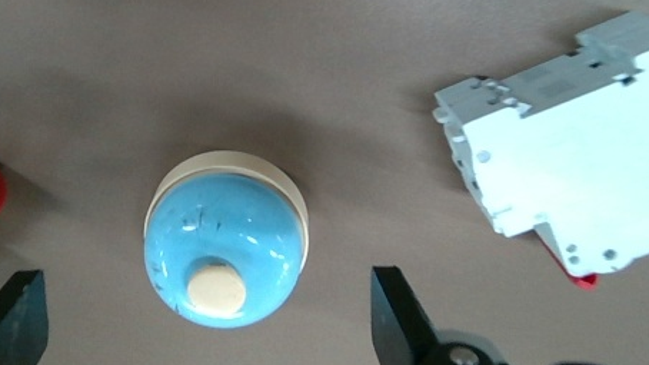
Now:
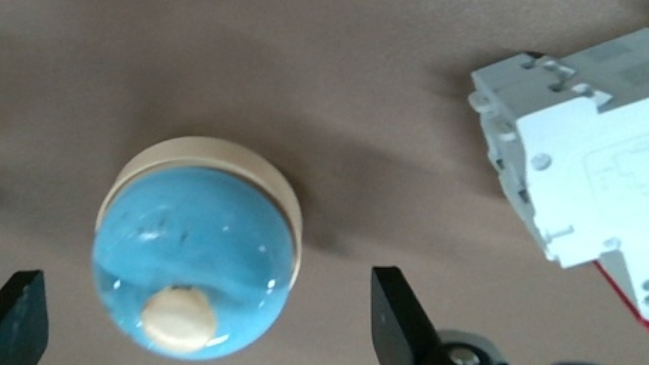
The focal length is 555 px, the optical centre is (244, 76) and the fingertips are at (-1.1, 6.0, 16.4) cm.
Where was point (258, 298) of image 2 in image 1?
[276, 273]
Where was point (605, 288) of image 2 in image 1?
[540, 252]
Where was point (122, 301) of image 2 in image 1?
[169, 280]
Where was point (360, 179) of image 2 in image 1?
[353, 179]
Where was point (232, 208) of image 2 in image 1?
[253, 203]
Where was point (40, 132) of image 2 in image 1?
[97, 151]
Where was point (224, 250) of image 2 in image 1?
[249, 236]
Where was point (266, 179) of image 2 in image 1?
[279, 181]
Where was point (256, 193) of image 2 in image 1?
[272, 192]
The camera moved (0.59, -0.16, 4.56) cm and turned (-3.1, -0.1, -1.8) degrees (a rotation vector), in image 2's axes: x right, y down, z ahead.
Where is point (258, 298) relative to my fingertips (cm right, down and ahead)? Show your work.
Same point in image 1: (276, 273)
Lens distortion: small
With the camera's turn undone = (276, 273) rotated by (3.1, 0.1, 1.8) degrees = (271, 241)
Disparity in y = 241 - 298 = -57 px
Pixels from centre = 241 - 76 = 165 px
Depth = (focal length * move down - pixels from centre * move ahead) / disparity = (555 * (-0.16) - 165 * 4.56) / (-57) = (-88.8 - 752.4) / (-57) = -841.2 / (-57) = 14.8 cm
Right of the camera = (x - centre x) * depth / focal length = (258 - 244) * 14.8 / 555 = 0.4 cm
Down from the camera = (y - centre y) * depth / focal length = (298 - 76) * 14.8 / 555 = 5.9 cm
Offset = (right, down, depth) - fingertips = (0.4, 5.9, 14.8) - (-1.1, 6.0, 16.4) = (1.5, -0.1, -1.6) cm
Between the fingers? yes
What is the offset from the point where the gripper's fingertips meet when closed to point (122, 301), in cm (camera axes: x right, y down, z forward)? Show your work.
Same point in image 1: (169, 280)
Lens distortion: small
With the camera's turn undone = (169, 280) rotated by (3.1, 0.1, 1.8) degrees = (166, 244)
Disparity in y = 244 - 301 = -57 px
Pixels from centre = 244 - 76 = 168 px
Depth = (focal length * move down - pixels from centre * move ahead) / disparity = (555 * (-0.16) - 168 * 4.56) / (-57) = (-88.8 - 766.08) / (-57) = -854.88 / (-57) = 15.0 cm
Right of the camera = (x - centre x) * depth / focal length = (122 - 244) * 15.0 / 555 = -3.3 cm
Down from the camera = (y - centre y) * depth / focal length = (301 - 76) * 15.0 / 555 = 6.1 cm
Offset = (right, down, depth) - fingertips = (-3.3, 6.1, 15.0) - (-1.1, 6.0, 16.4) = (-2.2, 0.1, -1.4) cm
Between the fingers? maybe
